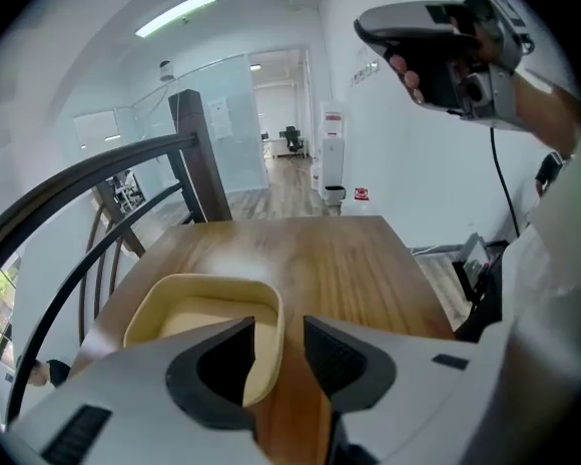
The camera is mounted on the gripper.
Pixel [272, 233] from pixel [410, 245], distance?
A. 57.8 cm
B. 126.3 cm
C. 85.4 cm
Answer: B
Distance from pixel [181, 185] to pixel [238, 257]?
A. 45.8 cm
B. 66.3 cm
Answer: B
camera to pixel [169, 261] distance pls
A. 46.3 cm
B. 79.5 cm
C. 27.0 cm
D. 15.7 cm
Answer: C
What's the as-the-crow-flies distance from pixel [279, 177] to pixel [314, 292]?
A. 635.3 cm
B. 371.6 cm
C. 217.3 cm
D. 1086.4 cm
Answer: B
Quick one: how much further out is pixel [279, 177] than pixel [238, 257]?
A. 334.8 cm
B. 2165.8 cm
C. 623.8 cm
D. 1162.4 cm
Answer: A
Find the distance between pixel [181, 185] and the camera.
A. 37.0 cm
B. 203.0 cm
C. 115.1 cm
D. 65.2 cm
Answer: D
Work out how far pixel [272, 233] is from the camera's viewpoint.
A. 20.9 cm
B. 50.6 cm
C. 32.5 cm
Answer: C
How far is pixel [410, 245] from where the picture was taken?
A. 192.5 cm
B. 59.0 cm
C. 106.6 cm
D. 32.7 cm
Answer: C
